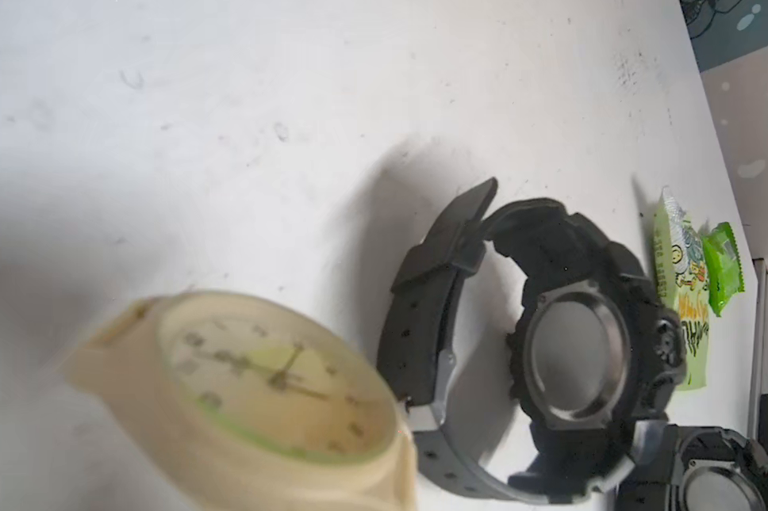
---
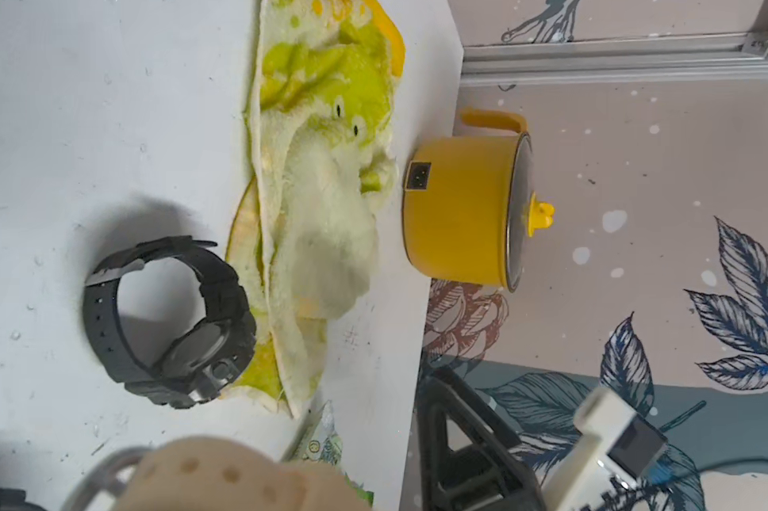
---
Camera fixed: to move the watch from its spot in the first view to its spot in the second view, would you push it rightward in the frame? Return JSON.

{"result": "no"}

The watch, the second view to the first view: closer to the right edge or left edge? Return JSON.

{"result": "right edge"}

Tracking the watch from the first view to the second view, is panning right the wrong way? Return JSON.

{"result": "yes"}

